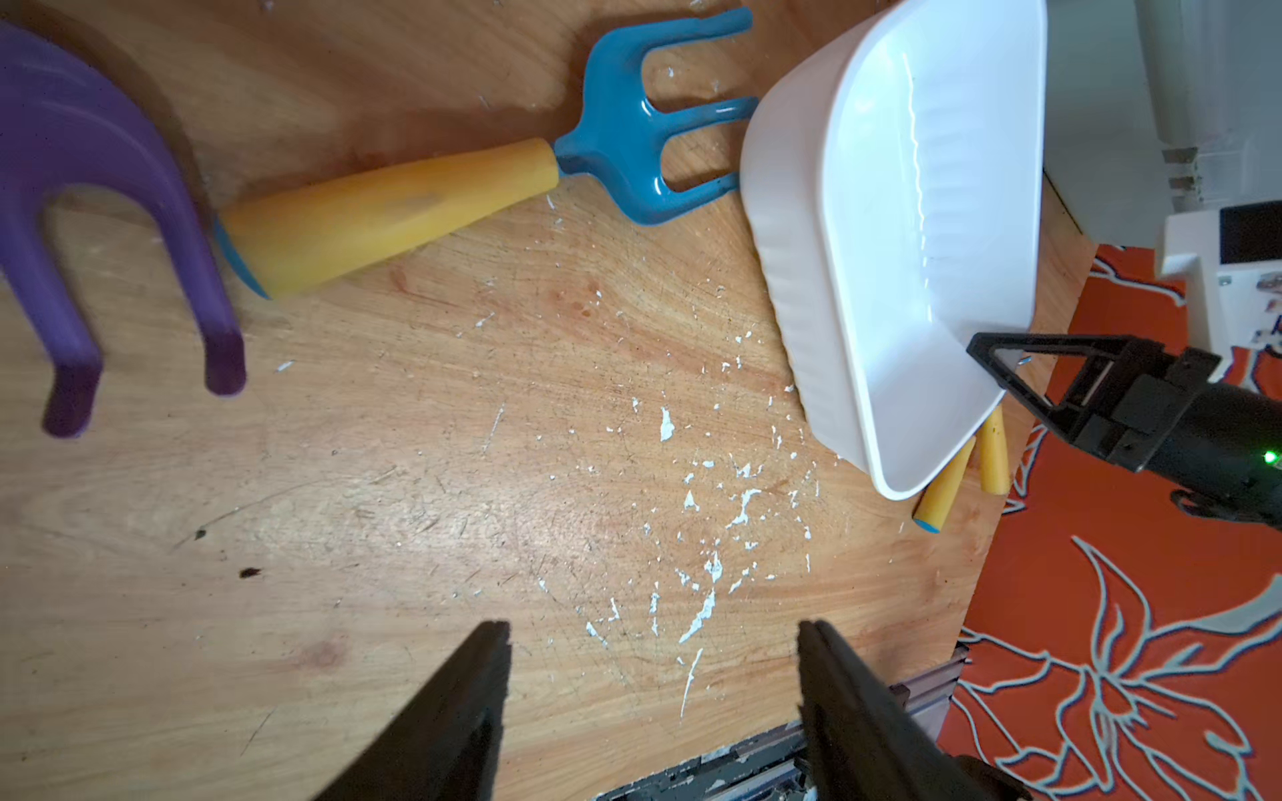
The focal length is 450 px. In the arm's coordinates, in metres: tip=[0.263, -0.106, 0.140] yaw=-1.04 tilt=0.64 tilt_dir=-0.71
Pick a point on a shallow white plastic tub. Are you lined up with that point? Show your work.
Shallow white plastic tub: pixel (903, 242)
Going straight down, the gripper lands at: (482, 444)
Error right in the image ≈ 0.303 m
Error up in the image ≈ 0.080 m
Image right, in the arm's axes = (cos(yaw), sin(yaw)) = (cos(-1.04), sin(-1.04)) = (0.506, -0.862)
Image up, in the arm's axes = (-sin(yaw), cos(yaw)) = (0.862, 0.506)
Move = error right × image right + error up × image up = 0.303 × (0.506, -0.862) + 0.080 × (0.862, 0.506) = (0.222, -0.221) m
Target = tip + move = (0.263, -0.106) + (0.222, -0.221) = (0.485, -0.327) m
Distance to move = √(0.222² + (-0.221)²) = 0.313 m
Lined up (within 0.02 m)? 0.313 ≥ 0.02, so no
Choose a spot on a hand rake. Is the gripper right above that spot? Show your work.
Hand rake: pixel (416, 208)
Going straight down, the gripper lands at: (482, 444)
Error right in the image ≈ -0.018 m
Error up in the image ≈ 0.087 m
Image right, in the arm's axes = (cos(yaw), sin(yaw)) = (cos(-1.04), sin(-1.04)) = (0.506, -0.862)
Image up, in the arm's axes = (-sin(yaw), cos(yaw)) = (0.862, 0.506)
Move = error right × image right + error up × image up = -0.018 × (0.506, -0.862) + 0.087 × (0.862, 0.506) = (0.066, 0.060) m
Target = tip + move = (0.263, -0.106) + (0.066, 0.060) = (0.329, -0.046) m
Distance to move = √(0.066² + 0.060²) = 0.089 m
Lined up (within 0.02 m)? 0.089 ≥ 0.02, so no
